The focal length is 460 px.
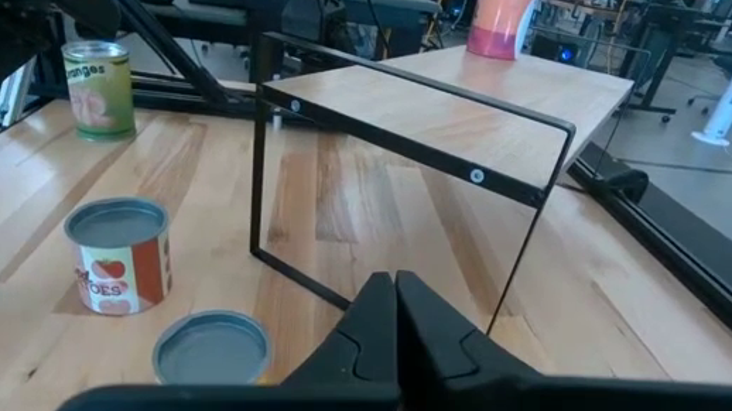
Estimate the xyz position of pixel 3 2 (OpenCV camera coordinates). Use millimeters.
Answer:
(-226, -127, 274)

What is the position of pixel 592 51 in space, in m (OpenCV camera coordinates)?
(1.815, -1.237, 3.807)

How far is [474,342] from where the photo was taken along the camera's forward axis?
70mm

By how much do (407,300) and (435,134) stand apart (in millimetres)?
207

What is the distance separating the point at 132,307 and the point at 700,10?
4.546m

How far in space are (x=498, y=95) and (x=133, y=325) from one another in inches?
13.09

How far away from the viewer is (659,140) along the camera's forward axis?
3.715 m

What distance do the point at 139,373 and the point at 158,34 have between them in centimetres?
50.6

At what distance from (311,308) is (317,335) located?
2.8 centimetres

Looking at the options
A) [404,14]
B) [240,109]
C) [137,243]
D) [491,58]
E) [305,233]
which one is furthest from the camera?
[404,14]

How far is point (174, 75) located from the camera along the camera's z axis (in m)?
0.718

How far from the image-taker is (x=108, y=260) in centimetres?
28.0

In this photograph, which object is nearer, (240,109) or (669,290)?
(669,290)

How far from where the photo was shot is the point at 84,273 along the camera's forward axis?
28.8 cm

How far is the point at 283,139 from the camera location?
61.5cm

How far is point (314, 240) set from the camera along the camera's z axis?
0.420 metres

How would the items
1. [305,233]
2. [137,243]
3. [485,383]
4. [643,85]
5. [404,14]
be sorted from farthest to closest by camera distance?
[643,85], [404,14], [305,233], [137,243], [485,383]

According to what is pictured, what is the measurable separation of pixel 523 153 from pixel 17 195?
1.427 feet

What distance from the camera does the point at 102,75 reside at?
1.614 feet

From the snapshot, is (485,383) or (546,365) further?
(546,365)

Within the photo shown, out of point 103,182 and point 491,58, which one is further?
point 491,58

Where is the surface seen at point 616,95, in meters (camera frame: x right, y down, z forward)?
(0.249, -0.110, 0.472)

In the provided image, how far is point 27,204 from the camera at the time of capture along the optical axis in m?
0.396
